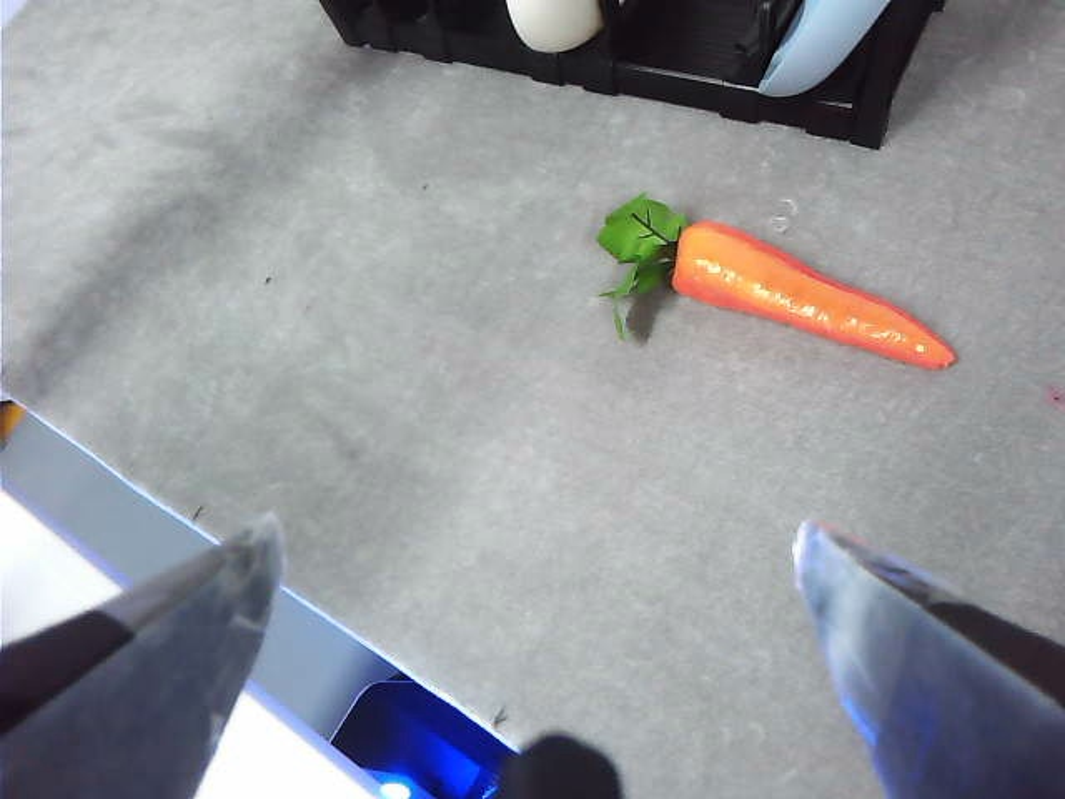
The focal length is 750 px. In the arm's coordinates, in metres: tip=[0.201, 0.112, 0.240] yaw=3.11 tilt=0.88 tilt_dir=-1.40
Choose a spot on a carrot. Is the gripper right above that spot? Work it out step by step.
Carrot: at (716, 265)
Spot straight below the gripper: (660, 696)
Error right in the image ≈ 0.044 m
Error up in the image ≈ 0.194 m
Image right, in the arm's axes = (cos(yaw), sin(yaw)) = (cos(3.11), sin(3.11)) = (-1.000, 0.032)
Image up, in the arm's axes = (-sin(yaw), cos(yaw)) = (-0.032, -1.000)
Move = error right × image right + error up × image up = 0.044 × (-1.000, 0.032) + 0.194 × (-0.032, -1.000) = (-0.050, -0.193) m
Goal = tip + move = (0.201, 0.112) + (-0.050, -0.193) = (0.151, -0.081) m
Distance to move = √((-0.050)² + (-0.193)²) = 0.199 m
Lined up (within 0.02 m)? 0.199 ≥ 0.02, so no
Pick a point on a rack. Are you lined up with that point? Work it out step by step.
Rack: at (696, 54)
Spot straight below the gripper: (660, 696)
Error right in the image ≈ 0.047 m
Error up in the image ≈ 0.368 m
Image right, in the arm's axes = (cos(yaw), sin(yaw)) = (cos(3.11), sin(3.11)) = (-1.000, 0.032)
Image up, in the arm's axes = (-sin(yaw), cos(yaw)) = (-0.032, -1.000)
Move = error right × image right + error up × image up = 0.047 × (-1.000, 0.032) + 0.368 × (-0.032, -1.000) = (-0.059, -0.366) m
Goal = tip + move = (0.201, 0.112) + (-0.059, -0.366) = (0.142, -0.254) m
Distance to move = √((-0.059)² + (-0.366)²) = 0.371 m
Lined up (within 0.02 m)? 0.371 ≥ 0.02, so no
